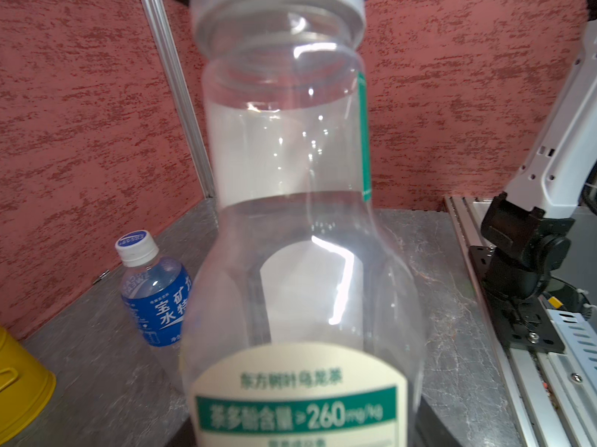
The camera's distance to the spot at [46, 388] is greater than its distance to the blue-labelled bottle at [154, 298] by 9.5 cm.
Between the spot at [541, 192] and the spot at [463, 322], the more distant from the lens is the spot at [463, 322].
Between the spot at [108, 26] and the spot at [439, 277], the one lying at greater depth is the spot at [108, 26].
